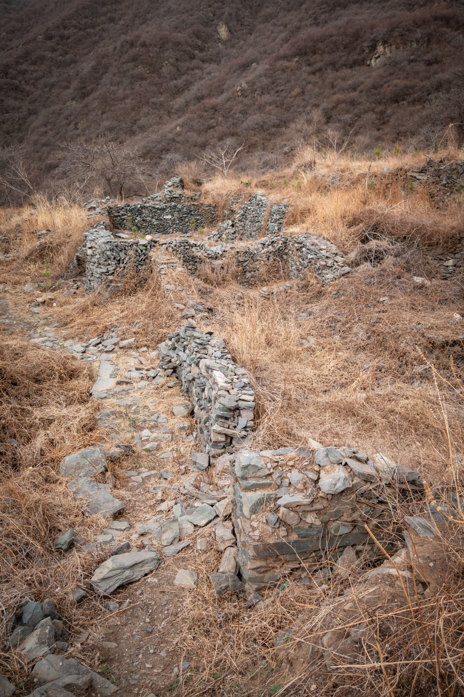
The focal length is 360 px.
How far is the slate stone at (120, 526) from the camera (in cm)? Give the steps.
Edges: (110, 525), (130, 526)
Physical size ≈ 16.6 cm
Size in pixels = sqrt((130 - 110)^2 + (526 - 525)^2) = 20 px
Depth = focal length * physical size / size in pixels = 360 * 16.6 / 20 = 298.8 cm
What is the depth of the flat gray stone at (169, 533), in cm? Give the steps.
Edges: (170, 519), (169, 545)
Physical size ≈ 20.4 cm
Size in pixels = sqrt((170 - 169)^2 + (545 - 519)^2) = 26 px
Depth = focal length * physical size / size in pixels = 360 * 20.4 / 26 = 282.5 cm
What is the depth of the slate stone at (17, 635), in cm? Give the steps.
Edges: (8, 645), (29, 626)
Physical size ≈ 15.6 cm
Size in pixels = sqrt((29 - 8)^2 + (645 - 626)^2) = 28 px
Depth = focal length * physical size / size in pixels = 360 * 15.6 / 28 = 200.6 cm
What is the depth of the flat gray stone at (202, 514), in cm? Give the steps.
Edges: (193, 524), (212, 507)
Physical size ≈ 20.8 cm
Size in pixels = sqrt((212 - 193)^2 + (524 - 507)^2) = 25 px
Depth = focal length * physical size / size in pixels = 360 * 20.8 / 25 = 299.5 cm
